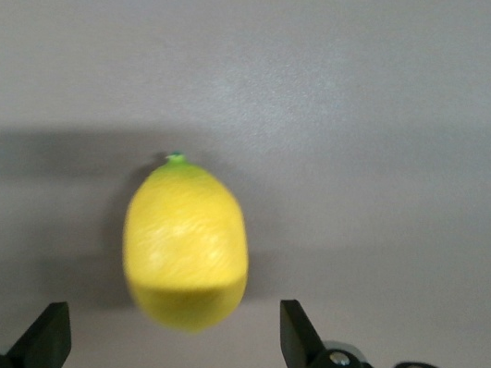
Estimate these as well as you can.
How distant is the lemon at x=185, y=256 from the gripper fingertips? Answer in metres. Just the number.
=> 0.031
